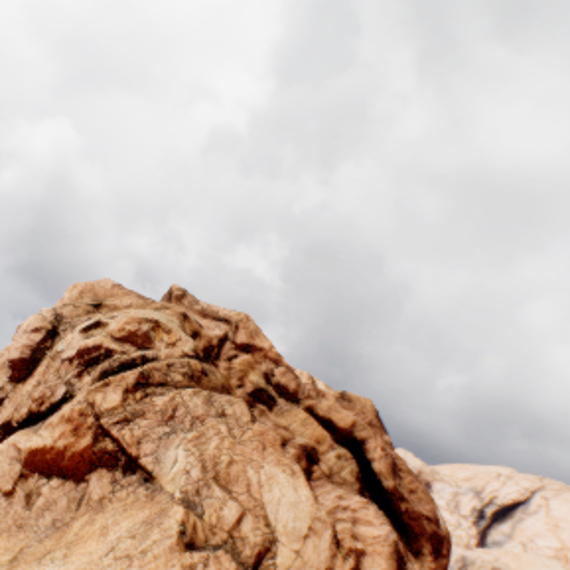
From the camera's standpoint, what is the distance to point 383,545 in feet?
113

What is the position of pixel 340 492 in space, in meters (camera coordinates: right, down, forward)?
(2.79, 11.90, 36.06)

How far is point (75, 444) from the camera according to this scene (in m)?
28.7

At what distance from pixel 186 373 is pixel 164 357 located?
1.49 m

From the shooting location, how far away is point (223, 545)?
2768 centimetres

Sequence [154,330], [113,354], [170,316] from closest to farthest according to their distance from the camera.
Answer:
[113,354]
[154,330]
[170,316]

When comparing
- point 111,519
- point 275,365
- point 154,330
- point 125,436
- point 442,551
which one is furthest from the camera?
point 442,551

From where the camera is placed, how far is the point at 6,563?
81.0 feet

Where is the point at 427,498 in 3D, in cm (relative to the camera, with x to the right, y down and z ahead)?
(950, 1549, 4685)

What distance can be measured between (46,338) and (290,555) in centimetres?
1692

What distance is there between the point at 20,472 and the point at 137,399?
6.76 m

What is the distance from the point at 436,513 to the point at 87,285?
28963 millimetres

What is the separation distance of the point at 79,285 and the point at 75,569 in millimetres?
18143

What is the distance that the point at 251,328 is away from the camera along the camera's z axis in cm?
4033

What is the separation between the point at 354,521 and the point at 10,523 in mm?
18051

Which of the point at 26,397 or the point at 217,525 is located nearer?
the point at 217,525

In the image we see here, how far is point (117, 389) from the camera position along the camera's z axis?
1209 inches

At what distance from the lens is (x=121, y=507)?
27.7 m

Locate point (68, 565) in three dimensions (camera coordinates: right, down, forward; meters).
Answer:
(-9.16, 12.09, 24.70)

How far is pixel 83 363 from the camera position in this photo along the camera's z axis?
31333 millimetres

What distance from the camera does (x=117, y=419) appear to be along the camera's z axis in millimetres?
29898

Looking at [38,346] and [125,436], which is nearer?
[125,436]

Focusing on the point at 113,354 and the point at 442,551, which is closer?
the point at 113,354
